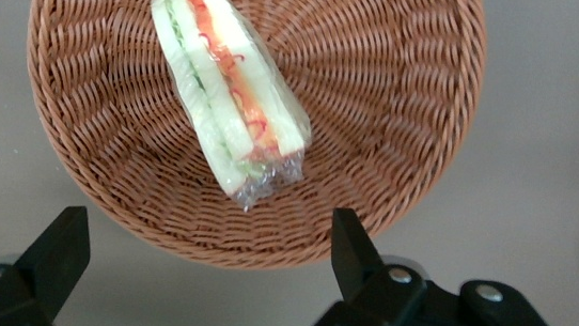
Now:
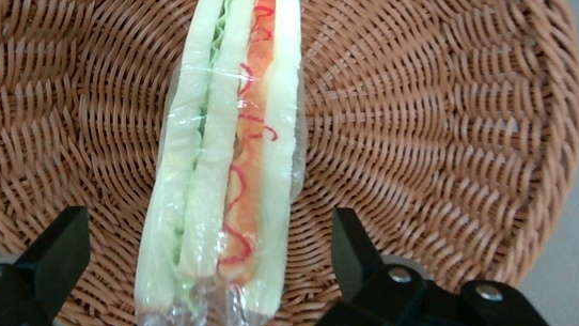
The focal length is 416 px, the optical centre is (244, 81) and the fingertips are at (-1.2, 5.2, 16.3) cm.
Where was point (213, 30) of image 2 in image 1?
[172, 30]
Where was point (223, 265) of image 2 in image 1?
[256, 140]
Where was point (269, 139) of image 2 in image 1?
[240, 61]
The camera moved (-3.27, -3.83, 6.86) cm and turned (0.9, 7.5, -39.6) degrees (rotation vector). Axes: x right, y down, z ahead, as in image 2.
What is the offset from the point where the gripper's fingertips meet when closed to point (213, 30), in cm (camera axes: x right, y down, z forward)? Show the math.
Same point in image 1: (172, 30)
Lens distortion: small
Corrected for the turn = (172, 30) rotated by (-0.9, -7.5, 39.6) degrees = (168, -18)
Shift in y = -18 - 30 = -48 px
Pixels from centre = -18 - 81 = -99 px
Depth = (focal length × move down - pixels from centre × move ahead) / shift = (416 × (-3.83) - (-99) × 6.86) / (-48) = (-1593.28 - (-679.14)) / (-48) = -914.14 / (-48) = 19.0 cm
Right of the camera = (x - centre x) × depth / focal length = (213 - 244) × 19.0 / 416 = -1.4 cm
Down from the camera = (y - centre y) × depth / focal length = (30 - 81) × 19.0 / 416 = -2.3 cm
From the fingertips = (right, down, depth) - fingertips = (-1.4, -2.3, 19.0) - (-1.2, 5.2, 16.3) = (-0.2, -7.5, 2.7) cm
If I closed now, would that point be between the fingertips? no
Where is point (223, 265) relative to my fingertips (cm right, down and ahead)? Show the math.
Same point in image 1: (256, 140)
Lens distortion: small
Corrected for the turn = (256, 140) rotated by (-0.9, -7.5, 39.6) degrees = (162, 123)
Shift in y = 123 - 265 = -142 px
Pixels from centre = 123 - 81 = 42 px
Depth = (focal length × move down - pixels from centre × move ahead) / shift = (416 × (-3.83) - 42 × 6.86) / (-142) = (-1593.28 - 288.12) / (-142) = -1881.4 / (-142) = 13.2 cm
Right of the camera = (x - centre x) × depth / focal length = (223 - 244) × 13.2 / 416 = -0.7 cm
Down from the camera = (y - centre y) × depth / focal length = (265 - 81) × 13.2 / 416 = 5.8 cm
From the fingertips = (right, down, depth) - fingertips = (-0.7, 5.8, 13.2) - (-1.2, 5.2, 16.3) = (0.5, 0.6, -3.1) cm
If I closed now, would that point be between the fingertips? maybe
